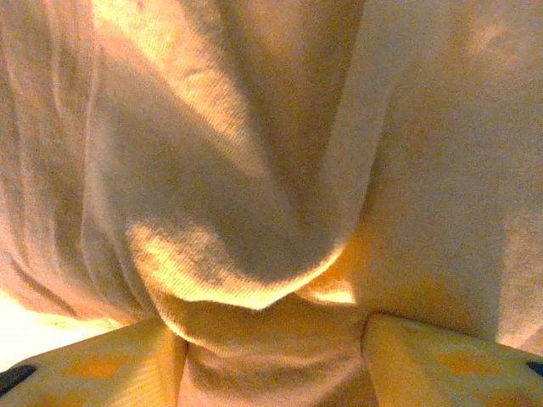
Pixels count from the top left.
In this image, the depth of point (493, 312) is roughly 76mm.
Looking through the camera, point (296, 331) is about 88mm away.
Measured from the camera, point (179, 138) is 78mm away.
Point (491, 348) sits 69mm from the camera.
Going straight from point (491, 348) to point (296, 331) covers 44mm.
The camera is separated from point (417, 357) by 66mm.
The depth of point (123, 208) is 77mm.
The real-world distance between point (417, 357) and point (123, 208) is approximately 71mm.
